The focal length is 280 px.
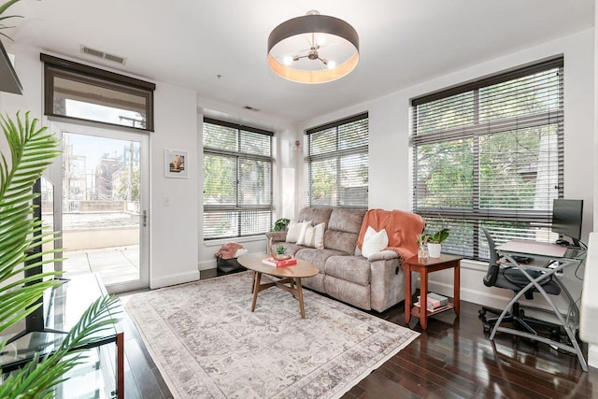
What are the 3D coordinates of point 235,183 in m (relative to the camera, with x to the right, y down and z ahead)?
(-1.17, -0.29, 5.10)

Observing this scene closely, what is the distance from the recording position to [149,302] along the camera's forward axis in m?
3.18

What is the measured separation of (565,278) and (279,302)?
2863mm

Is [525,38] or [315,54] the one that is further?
[525,38]

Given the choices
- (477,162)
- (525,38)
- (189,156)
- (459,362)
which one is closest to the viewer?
(459,362)

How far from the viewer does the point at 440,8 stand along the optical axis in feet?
7.47

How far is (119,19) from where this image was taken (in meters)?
2.43

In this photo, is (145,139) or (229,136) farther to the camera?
(229,136)

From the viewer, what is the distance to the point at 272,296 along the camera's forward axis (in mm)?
3375

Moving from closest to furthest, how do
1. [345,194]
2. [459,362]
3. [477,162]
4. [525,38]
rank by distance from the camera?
1. [459,362]
2. [525,38]
3. [477,162]
4. [345,194]

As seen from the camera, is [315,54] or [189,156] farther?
[189,156]

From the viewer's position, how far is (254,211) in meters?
5.38

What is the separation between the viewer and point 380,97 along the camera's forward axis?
4.18 m

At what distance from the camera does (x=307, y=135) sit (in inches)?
219

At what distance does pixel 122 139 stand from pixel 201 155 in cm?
116

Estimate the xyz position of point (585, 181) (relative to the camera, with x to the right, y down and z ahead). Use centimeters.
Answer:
(268, -17, 258)

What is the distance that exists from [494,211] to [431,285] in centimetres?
120

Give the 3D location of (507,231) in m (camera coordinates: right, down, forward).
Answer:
(2.34, 0.36, 3.09)

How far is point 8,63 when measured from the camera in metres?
0.87

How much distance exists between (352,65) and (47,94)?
10.6ft

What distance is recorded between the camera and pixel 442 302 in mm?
2848

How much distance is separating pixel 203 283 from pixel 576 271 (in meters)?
4.14

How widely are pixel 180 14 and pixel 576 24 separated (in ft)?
11.6
